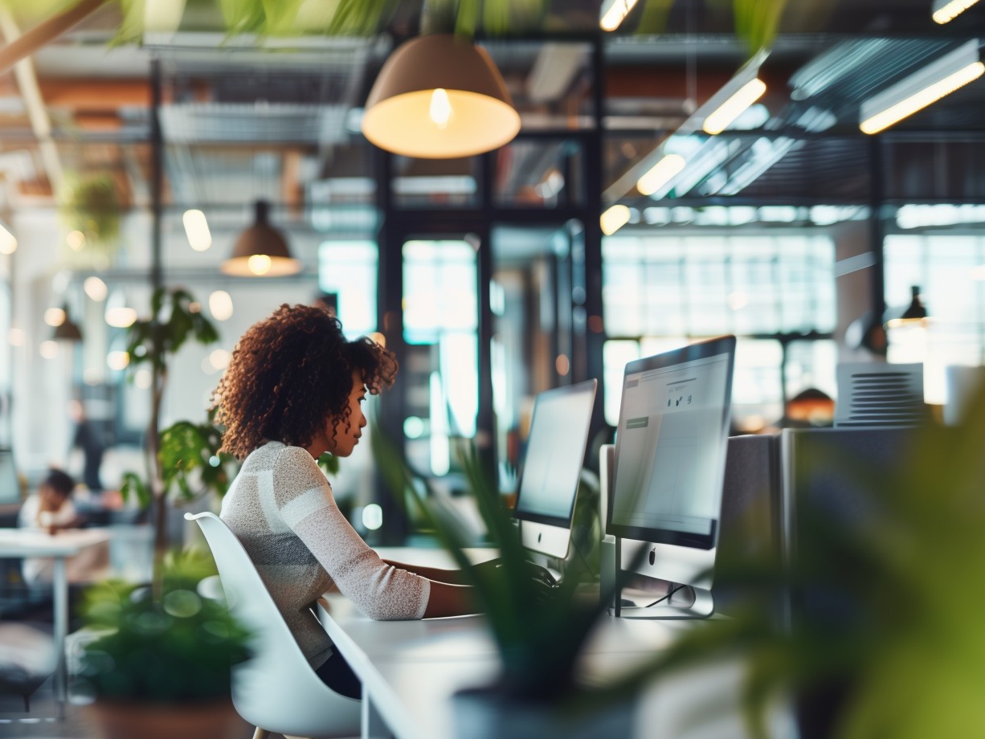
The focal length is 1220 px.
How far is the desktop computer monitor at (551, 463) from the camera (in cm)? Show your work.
Edge pixels: (584, 382), (548, 567)
Physical size: about 41.5 cm
Size in pixels = sqrt((584 - 548)^2 + (567 - 382)^2) = 188 px
Distance from the camera = focal length * physical size / size in pixels = 1220 * 41.5 / 188 = 269.3 cm
